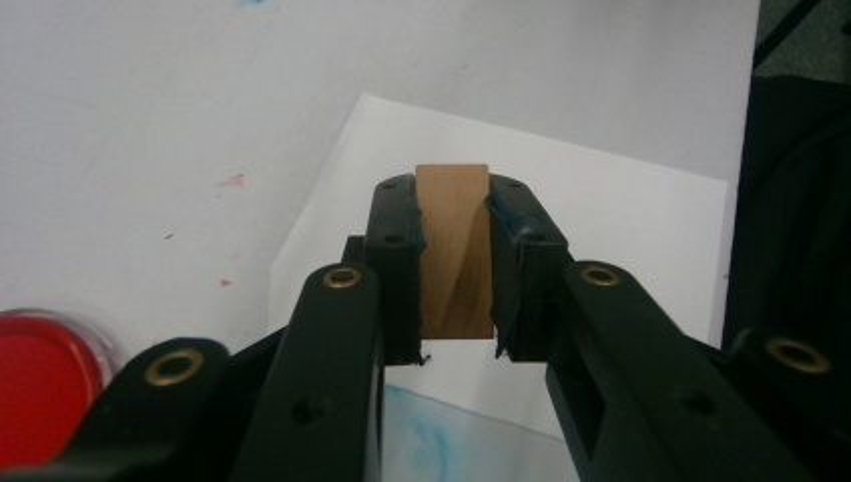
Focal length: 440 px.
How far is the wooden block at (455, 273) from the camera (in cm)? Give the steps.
Real size: about 4.0 cm
Edge pixels: (452, 164), (457, 339)
Size in the image = sqrt((457 - 452)^2 + (339 - 164)^2) = 175 px
Depth = focal length * real size / size in the image = 440 * 4.0 / 175 = 10.1 cm
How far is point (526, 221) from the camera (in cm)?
8.5
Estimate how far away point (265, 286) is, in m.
0.17
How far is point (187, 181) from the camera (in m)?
0.18
